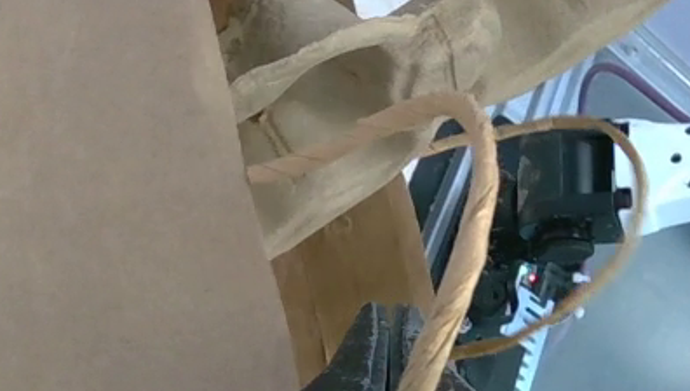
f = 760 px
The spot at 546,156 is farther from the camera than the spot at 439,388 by 38.8 centimeters.
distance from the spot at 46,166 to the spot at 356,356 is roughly 8.8 centimeters
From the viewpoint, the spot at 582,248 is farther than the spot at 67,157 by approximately 31.9 centimeters.
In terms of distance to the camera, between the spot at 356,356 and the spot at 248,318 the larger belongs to the spot at 248,318.
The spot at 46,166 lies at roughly 16.5 centimeters from the camera.
